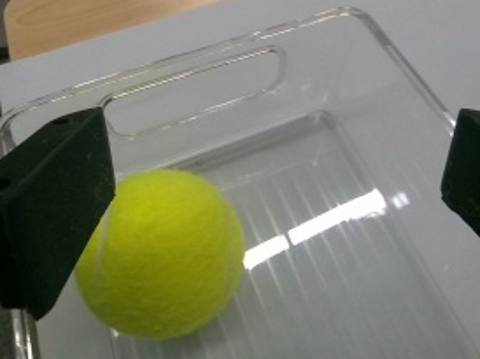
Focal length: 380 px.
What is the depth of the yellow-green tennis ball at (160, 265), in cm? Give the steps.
True span ≈ 5.9 cm
Endpoints: (127, 332), (204, 181)
Span in pixels = √((204 − 127)² + (332 − 181)²) = 169 px
Distance from the camera = focal length × true span ÷ span in pixels = 380 × 5.9 ÷ 169 = 13.3 cm
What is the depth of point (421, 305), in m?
0.174
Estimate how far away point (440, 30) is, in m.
0.254
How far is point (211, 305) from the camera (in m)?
0.135
